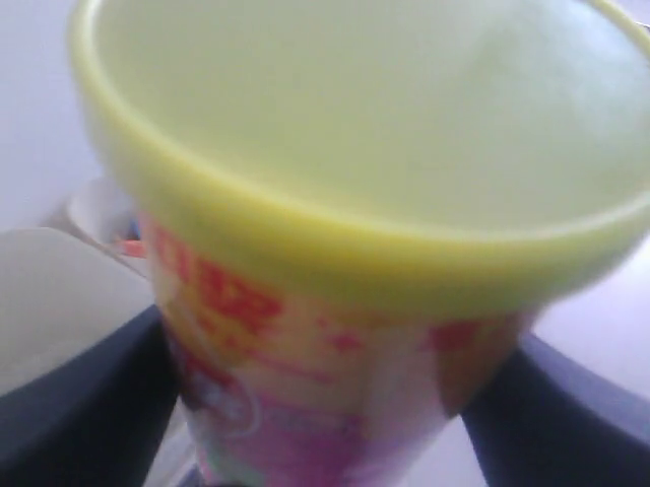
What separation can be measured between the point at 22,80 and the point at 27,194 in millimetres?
93

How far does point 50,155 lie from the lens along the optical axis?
0.40 m

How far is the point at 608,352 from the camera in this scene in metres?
0.50

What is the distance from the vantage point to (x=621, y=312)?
1.763ft

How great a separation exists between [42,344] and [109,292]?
0.11 meters

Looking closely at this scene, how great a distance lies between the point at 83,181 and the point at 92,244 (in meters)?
0.06

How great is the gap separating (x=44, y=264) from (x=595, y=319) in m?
0.53

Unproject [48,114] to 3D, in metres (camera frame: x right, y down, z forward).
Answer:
(-0.209, -0.082, 0.385)

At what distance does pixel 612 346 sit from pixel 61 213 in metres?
0.54

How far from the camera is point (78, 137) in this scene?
0.41 metres

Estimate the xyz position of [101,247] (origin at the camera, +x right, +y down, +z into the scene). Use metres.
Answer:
(-0.193, 0.022, 0.439)

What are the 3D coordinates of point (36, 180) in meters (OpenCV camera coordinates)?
(-0.228, -0.033, 0.401)

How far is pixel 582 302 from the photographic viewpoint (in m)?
0.55

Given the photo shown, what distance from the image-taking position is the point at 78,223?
1.458 ft

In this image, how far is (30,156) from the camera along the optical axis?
38.9 cm

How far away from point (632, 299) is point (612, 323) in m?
0.04

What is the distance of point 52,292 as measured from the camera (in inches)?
16.25

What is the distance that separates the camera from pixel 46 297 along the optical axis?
41.6 cm
